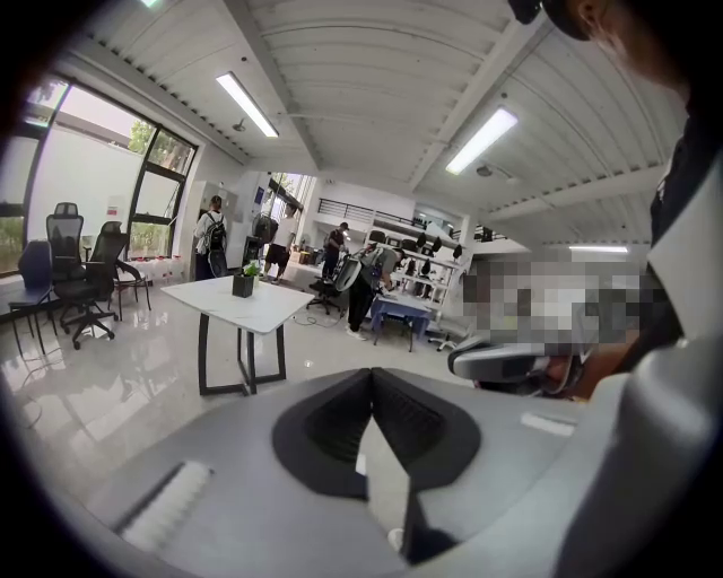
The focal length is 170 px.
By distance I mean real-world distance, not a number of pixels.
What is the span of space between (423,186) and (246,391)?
409.6 cm

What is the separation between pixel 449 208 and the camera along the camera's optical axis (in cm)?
319.3

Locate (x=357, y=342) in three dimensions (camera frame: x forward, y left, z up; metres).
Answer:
(2.267, 0.088, -0.767)

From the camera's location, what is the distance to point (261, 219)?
409.1cm

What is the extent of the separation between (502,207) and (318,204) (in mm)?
4694

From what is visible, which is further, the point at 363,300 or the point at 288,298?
the point at 363,300

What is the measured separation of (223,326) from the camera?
1.644 metres

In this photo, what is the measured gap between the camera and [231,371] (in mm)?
1107

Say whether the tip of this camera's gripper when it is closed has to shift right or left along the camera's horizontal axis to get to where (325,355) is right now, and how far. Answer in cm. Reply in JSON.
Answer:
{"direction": "left", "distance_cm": 43.1}

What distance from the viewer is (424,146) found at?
1.927 m

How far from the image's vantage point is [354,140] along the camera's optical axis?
84.85 inches

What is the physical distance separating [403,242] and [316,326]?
2089 mm

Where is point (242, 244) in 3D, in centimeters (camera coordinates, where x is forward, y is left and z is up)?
(348.1, 288.6, 101.3)

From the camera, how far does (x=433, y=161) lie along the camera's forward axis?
76.86 inches

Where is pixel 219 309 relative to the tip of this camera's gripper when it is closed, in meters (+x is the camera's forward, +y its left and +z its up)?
(0.504, 0.642, -0.048)

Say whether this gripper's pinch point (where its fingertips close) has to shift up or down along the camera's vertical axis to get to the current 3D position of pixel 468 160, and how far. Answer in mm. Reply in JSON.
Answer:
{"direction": "up", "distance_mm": 1497}

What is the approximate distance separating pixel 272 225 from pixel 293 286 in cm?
222.9

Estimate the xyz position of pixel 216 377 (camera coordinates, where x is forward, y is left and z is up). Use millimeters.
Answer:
(983, 1149, -709)

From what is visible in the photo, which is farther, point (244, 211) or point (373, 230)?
point (244, 211)

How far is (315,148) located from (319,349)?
328.9cm

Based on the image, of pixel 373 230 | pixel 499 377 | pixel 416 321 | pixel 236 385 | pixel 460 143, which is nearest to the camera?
pixel 499 377

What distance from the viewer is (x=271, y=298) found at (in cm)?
95.8

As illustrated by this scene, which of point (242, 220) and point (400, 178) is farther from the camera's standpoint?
point (242, 220)

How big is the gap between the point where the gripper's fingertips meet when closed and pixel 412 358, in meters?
2.362

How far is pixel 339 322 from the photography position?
2.797 metres

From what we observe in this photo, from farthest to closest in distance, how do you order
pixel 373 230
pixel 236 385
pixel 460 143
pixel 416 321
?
1. pixel 373 230
2. pixel 416 321
3. pixel 460 143
4. pixel 236 385

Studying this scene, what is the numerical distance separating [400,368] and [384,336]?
79.7 centimetres
